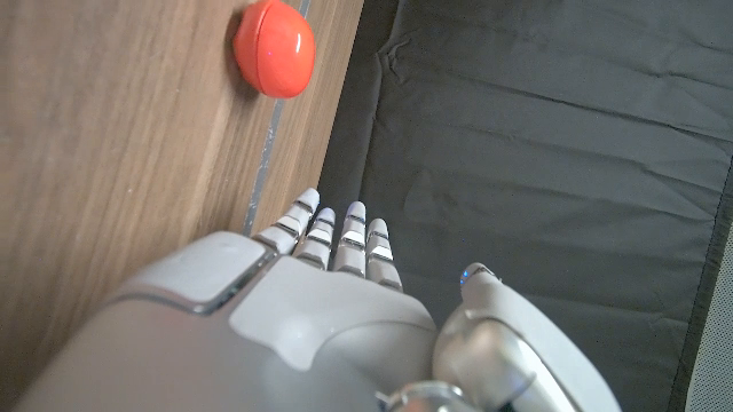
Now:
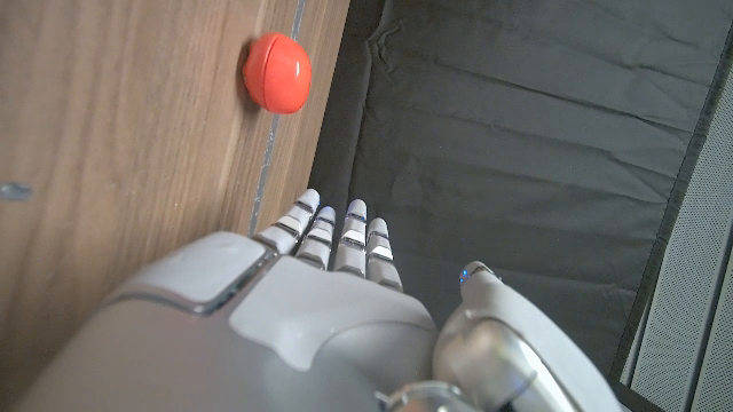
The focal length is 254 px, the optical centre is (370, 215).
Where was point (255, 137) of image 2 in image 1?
[251, 130]
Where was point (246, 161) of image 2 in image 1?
[238, 156]
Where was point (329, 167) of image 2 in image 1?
[336, 181]
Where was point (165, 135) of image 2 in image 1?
[112, 90]
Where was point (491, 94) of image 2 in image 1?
[509, 104]
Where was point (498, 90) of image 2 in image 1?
[516, 100]
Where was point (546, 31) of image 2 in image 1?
[565, 40]
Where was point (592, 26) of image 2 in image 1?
[614, 34]
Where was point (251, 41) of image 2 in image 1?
[245, 12]
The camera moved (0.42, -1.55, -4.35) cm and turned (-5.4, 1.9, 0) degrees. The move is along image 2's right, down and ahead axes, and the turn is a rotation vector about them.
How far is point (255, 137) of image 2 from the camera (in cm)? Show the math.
Same point in image 1: (251, 130)
Lens distortion: small
Corrected for the turn = (251, 130) rotated by (5.4, -1.9, 0) degrees = (236, 101)
Disparity in y = 101 - 137 = -36 px
Pixels from centre = 101 - 215 = -114 px
Depth = (focal length * move down - pixels from centre * move ahead) / disparity = (254 * (-1.55) - (-114) * (-4.35)) / (-36) = (-393.7 - 495.9) / (-36) = -889.6 / (-36) = 24.7 cm
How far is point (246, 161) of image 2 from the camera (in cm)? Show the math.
Same point in image 1: (238, 156)
Lens distortion: small
Corrected for the turn = (238, 156) rotated by (5.4, -1.9, 0) degrees = (223, 129)
Disparity in y = 129 - 161 = -32 px
Pixels from centre = 129 - 215 = -86 px
Depth = (focal length * move down - pixels from centre * move ahead) / disparity = (254 * (-1.55) - (-86) * (-4.35)) / (-32) = (-393.7 - 374.1) / (-32) = -767.8 / (-32) = 24.0 cm
